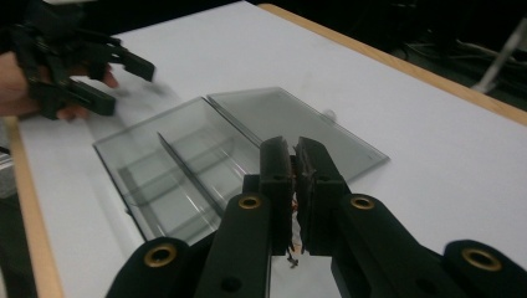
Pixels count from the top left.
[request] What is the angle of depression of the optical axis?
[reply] 46°
